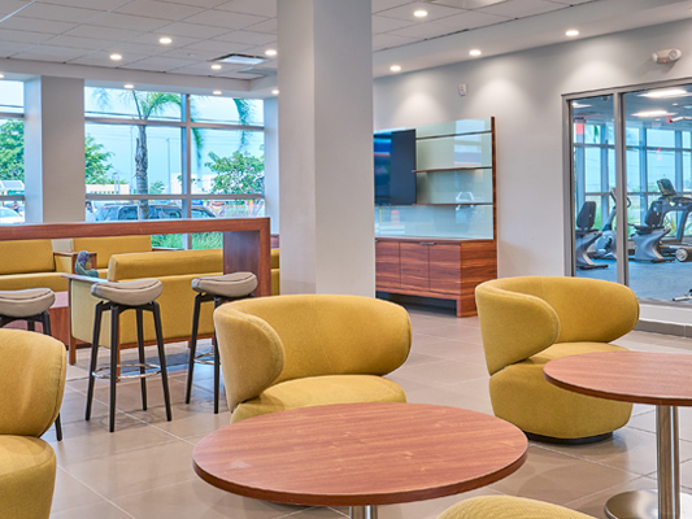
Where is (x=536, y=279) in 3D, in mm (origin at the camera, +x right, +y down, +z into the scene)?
(992, 105, 4350)

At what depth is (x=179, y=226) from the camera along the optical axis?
5.14 metres

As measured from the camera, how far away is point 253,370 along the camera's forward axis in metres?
3.25

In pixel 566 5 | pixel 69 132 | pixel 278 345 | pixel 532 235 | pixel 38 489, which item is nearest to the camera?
pixel 38 489

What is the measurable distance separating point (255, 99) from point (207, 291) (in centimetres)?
792

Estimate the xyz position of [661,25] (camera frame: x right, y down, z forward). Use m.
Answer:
(2.70, -2.01, 7.08)

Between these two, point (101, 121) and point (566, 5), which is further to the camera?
point (101, 121)

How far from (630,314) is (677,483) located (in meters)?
1.36

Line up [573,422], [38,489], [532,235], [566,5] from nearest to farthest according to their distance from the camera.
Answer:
[38,489]
[573,422]
[566,5]
[532,235]

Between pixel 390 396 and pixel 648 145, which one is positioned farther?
pixel 648 145

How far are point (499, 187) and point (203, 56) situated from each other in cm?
365

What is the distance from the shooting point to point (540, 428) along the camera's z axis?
395cm

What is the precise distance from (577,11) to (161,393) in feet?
15.1

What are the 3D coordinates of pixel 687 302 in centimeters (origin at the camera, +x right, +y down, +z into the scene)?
(297, 38, 719)

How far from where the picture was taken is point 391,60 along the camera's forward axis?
30.1 feet

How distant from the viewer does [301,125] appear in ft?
18.1

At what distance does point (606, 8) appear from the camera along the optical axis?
683 cm

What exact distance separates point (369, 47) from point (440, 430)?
3.90m

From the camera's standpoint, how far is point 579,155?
799cm

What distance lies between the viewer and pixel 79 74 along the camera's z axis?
34.1 feet

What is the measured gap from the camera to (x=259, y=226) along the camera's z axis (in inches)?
217

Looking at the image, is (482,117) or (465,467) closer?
(465,467)

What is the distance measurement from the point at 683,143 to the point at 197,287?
14.7 feet
